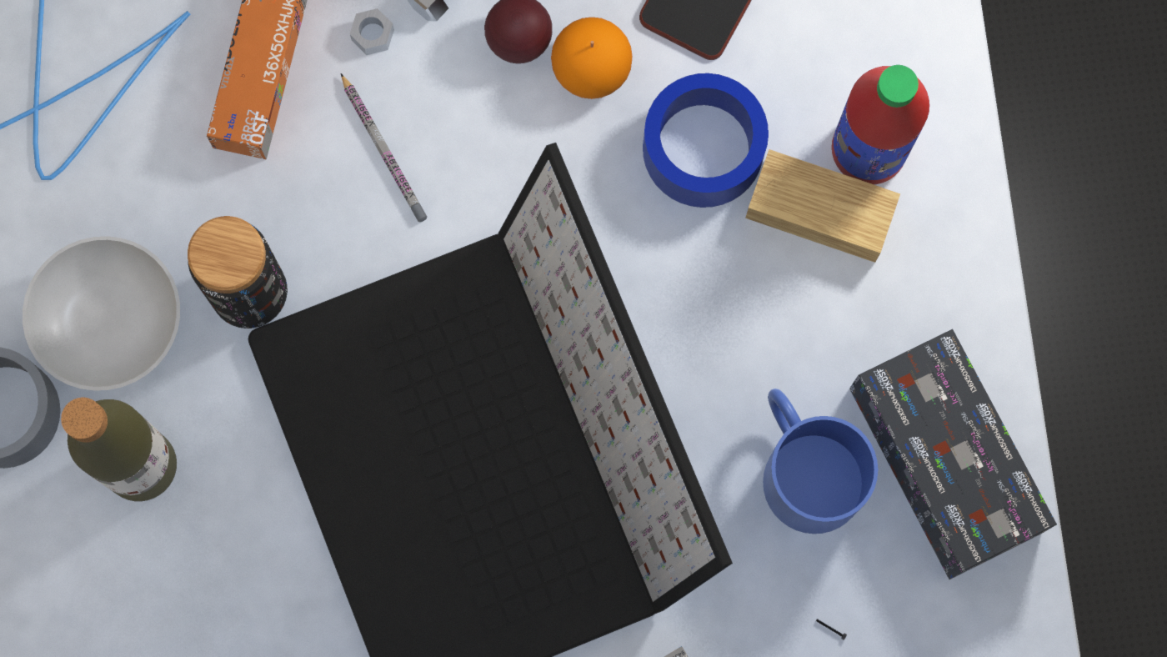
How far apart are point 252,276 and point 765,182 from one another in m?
0.428

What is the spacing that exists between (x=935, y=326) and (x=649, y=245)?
24.5cm

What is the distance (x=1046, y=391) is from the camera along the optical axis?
2592 mm

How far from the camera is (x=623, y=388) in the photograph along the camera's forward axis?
1753 millimetres

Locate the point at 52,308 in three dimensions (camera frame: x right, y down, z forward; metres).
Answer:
(-0.434, -0.016, 1.916)

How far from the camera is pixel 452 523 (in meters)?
1.881

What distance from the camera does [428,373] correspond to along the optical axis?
1.906m

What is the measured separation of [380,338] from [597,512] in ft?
0.744

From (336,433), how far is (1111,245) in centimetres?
109.1

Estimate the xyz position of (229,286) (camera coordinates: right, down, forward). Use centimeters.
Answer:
(-27.0, -3.2, 178.9)

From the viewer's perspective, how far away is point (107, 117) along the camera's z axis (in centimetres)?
196.1

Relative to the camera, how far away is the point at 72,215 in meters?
1.944

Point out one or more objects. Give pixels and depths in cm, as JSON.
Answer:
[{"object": "pencil", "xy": [383, 150], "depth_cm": 194.8}, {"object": "bottle", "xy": [118, 448], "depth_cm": 173.5}]

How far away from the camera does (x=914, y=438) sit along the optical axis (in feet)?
6.059

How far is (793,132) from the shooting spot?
6.436 feet
